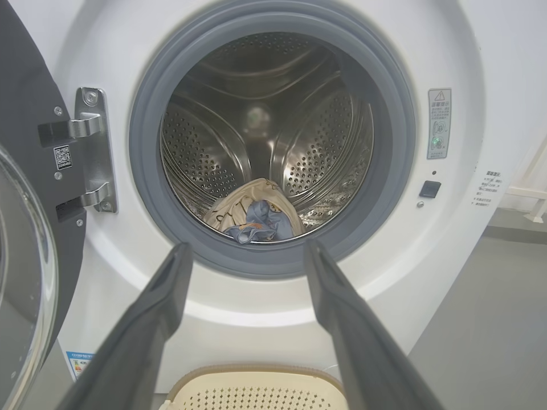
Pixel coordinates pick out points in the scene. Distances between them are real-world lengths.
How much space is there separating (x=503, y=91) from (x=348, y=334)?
1.132 feet

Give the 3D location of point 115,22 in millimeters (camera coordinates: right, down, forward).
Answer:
(-138, -161, 226)

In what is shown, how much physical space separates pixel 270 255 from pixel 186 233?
12.9 centimetres

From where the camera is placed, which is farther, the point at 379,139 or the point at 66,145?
the point at 379,139

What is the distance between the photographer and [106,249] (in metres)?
0.331

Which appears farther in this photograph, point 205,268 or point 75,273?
point 205,268

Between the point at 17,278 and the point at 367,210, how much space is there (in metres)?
0.356

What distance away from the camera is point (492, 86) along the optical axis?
28.4cm

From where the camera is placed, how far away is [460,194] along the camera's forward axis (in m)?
0.348

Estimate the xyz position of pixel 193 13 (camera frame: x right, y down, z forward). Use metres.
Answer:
(-0.070, -0.169, 0.234)

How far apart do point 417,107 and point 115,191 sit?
345 millimetres

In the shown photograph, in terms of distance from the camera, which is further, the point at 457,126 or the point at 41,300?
the point at 457,126

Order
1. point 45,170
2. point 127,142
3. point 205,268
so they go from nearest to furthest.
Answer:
1. point 45,170
2. point 127,142
3. point 205,268

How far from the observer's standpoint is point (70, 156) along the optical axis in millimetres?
234

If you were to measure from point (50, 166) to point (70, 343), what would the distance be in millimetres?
325

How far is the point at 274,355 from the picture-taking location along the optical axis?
17.40 inches

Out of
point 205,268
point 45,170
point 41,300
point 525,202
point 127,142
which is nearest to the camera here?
point 41,300

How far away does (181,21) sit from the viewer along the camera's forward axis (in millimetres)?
236

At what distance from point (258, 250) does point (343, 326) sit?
360 millimetres

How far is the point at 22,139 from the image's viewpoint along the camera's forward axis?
0.184 meters

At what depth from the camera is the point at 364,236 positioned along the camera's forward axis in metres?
0.376

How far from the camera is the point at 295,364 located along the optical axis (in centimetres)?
45.5

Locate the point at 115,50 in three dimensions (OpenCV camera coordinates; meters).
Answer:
(-0.144, -0.141, 0.238)
